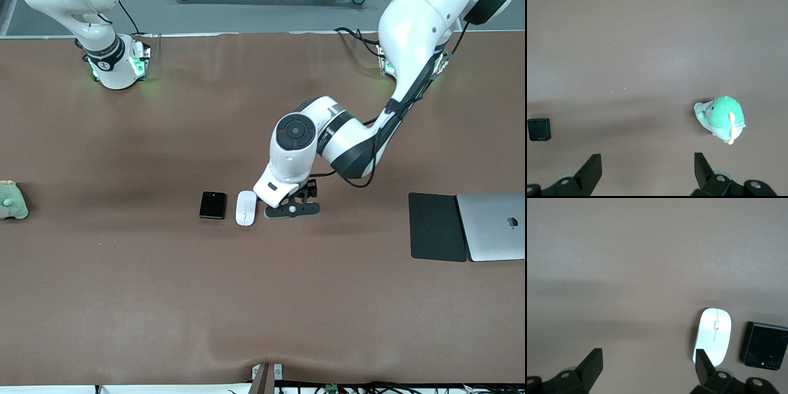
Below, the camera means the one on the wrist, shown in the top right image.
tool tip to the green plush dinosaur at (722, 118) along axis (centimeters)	23
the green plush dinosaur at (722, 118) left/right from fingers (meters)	0.18 right
